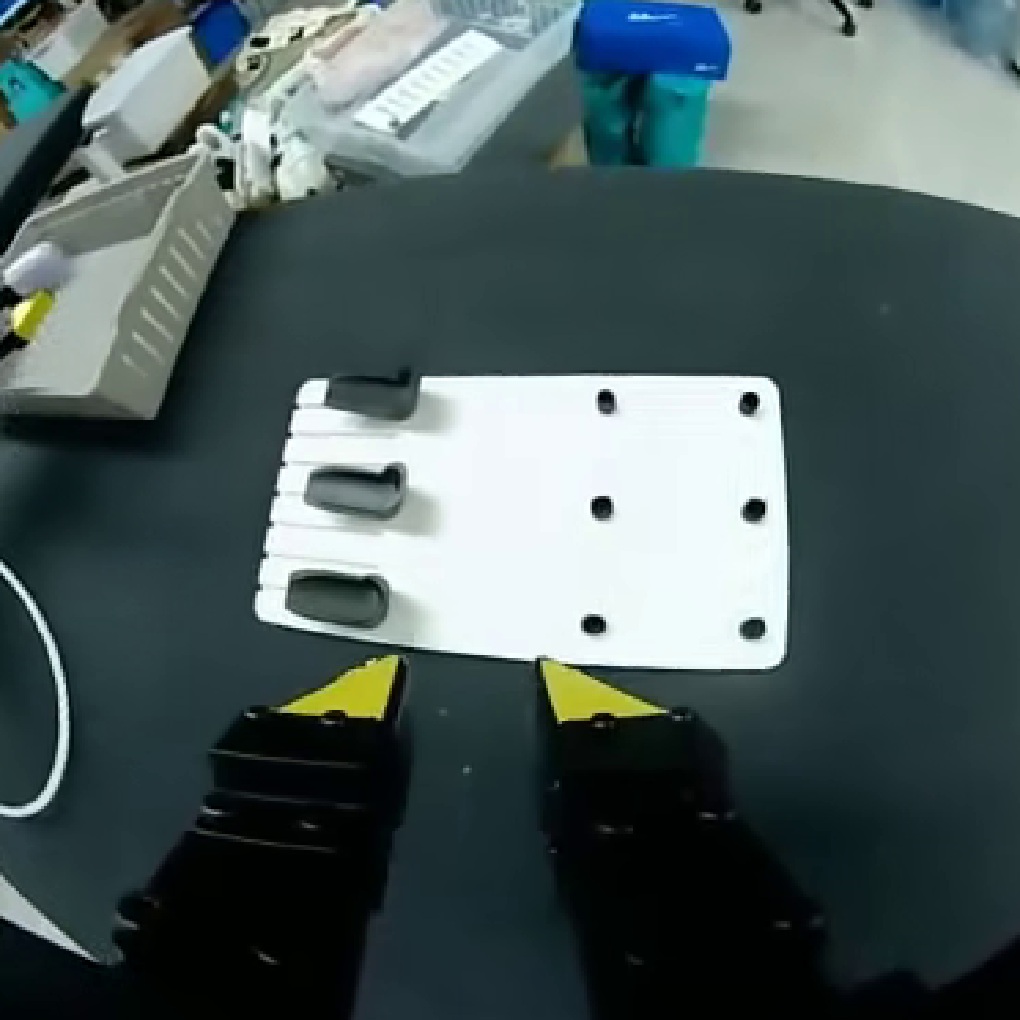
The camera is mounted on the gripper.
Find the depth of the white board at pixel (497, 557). about 11.8 in
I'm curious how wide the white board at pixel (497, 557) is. about 6.2 in
